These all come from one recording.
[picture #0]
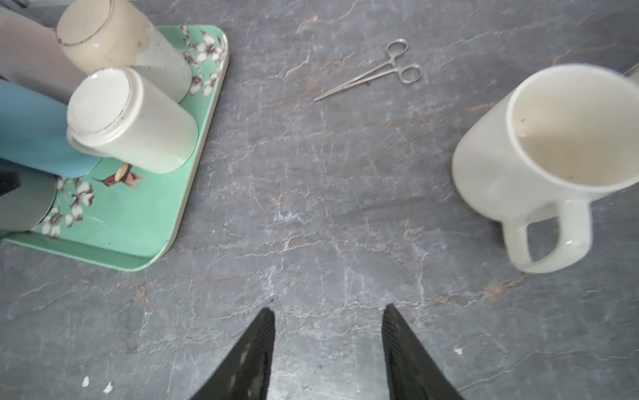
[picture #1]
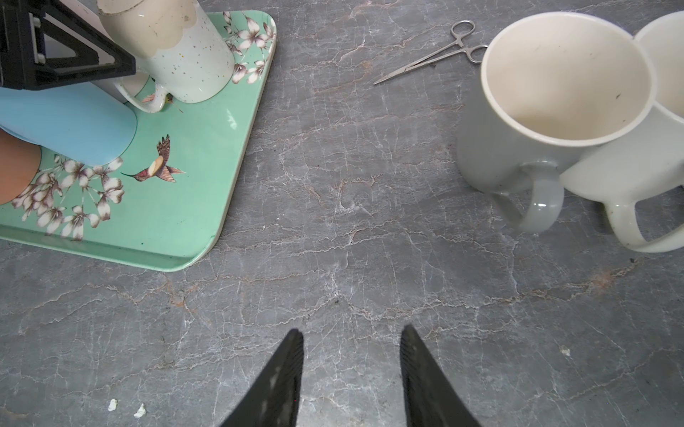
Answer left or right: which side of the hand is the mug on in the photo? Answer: Right
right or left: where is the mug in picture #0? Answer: Left
